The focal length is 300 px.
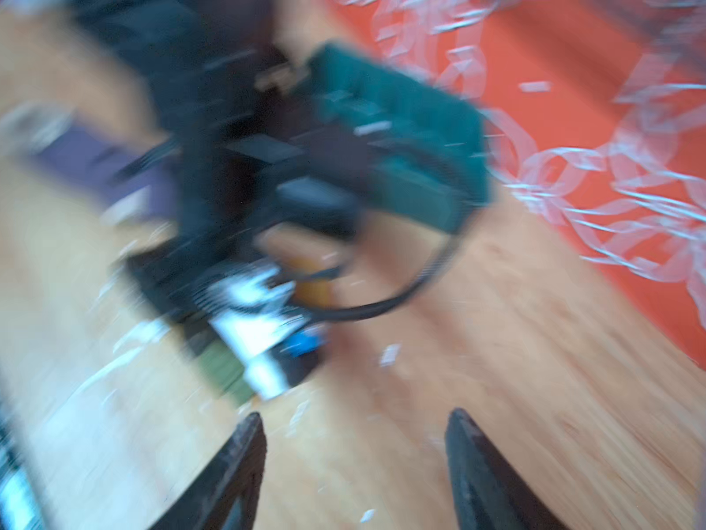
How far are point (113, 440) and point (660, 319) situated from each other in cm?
75.9

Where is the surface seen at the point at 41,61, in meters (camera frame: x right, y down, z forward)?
(-0.439, -0.268, 0.414)

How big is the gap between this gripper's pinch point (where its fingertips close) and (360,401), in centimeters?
23.7

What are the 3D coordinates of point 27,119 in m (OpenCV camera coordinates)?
(-0.404, -0.169, 0.367)

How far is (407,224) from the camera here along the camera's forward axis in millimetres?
448

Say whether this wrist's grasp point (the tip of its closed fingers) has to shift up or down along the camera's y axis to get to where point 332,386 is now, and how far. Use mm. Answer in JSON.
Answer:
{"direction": "down", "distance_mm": 72}

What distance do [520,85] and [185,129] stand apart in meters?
0.569

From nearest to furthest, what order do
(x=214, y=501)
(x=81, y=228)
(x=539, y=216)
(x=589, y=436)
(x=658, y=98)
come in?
(x=214, y=501), (x=81, y=228), (x=589, y=436), (x=658, y=98), (x=539, y=216)

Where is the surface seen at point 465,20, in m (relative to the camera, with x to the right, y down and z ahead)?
(0.204, -0.412, 0.517)

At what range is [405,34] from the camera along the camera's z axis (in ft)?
1.996

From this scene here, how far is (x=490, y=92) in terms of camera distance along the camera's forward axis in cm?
54.2

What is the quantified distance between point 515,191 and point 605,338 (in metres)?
0.271

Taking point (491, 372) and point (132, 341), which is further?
point (491, 372)

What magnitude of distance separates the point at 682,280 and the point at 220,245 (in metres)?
0.668

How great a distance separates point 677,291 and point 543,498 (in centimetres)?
40.7

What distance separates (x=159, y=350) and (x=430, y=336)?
29.6cm

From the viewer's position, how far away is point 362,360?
337 millimetres

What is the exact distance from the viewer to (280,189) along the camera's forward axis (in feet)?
0.559

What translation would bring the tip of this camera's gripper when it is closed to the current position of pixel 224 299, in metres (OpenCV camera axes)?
(-0.090, -0.025, 0.113)

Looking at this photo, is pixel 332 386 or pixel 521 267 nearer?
pixel 332 386

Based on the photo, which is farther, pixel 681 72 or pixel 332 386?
pixel 681 72

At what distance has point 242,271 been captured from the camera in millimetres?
216

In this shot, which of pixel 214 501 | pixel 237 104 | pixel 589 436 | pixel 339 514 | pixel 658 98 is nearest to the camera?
pixel 214 501

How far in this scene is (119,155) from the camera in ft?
1.202

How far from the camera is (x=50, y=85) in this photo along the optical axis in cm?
39.9

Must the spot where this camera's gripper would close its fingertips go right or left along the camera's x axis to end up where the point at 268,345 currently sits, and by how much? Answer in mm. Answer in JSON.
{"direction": "left", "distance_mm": 57}

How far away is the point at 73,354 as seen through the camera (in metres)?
0.275
